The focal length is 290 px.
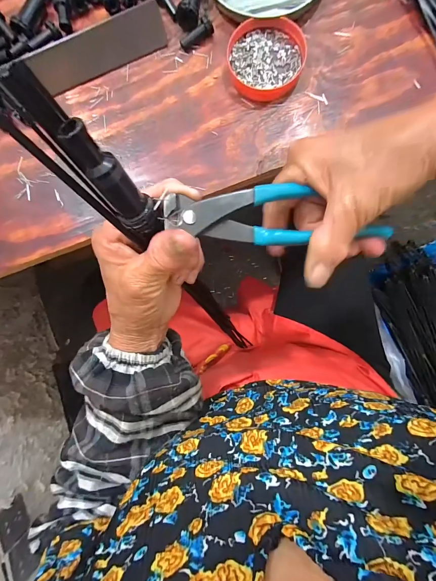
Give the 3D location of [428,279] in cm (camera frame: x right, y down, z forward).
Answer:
(61.6, -3.3, 84.5)

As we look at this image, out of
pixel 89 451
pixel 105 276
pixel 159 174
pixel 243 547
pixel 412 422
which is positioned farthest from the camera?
pixel 159 174

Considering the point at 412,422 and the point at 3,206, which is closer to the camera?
the point at 412,422

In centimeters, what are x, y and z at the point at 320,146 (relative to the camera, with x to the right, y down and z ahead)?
(6.5, -9.1, 18.2)

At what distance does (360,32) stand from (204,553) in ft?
1.55

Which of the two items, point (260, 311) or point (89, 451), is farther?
point (260, 311)

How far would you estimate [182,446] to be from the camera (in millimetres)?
227

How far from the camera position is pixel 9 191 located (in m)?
0.33

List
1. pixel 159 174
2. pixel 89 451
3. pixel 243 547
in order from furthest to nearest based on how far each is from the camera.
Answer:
pixel 159 174 > pixel 89 451 > pixel 243 547

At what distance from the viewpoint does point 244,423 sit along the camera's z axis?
0.24 metres

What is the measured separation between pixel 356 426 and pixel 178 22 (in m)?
0.43

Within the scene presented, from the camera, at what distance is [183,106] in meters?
0.32

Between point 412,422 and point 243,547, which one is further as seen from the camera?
point 412,422

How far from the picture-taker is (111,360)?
242mm

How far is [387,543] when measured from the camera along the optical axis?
132mm

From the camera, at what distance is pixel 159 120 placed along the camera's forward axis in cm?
31.8

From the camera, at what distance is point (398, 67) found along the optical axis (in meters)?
0.30

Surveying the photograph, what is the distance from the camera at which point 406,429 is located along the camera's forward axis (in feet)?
0.58

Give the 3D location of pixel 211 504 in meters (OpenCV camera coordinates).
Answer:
(-0.004, 0.128, 0.172)

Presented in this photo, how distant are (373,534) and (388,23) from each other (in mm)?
449

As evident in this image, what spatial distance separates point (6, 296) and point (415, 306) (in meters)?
1.30

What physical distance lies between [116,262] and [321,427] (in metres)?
0.19

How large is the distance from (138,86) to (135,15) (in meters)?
0.06
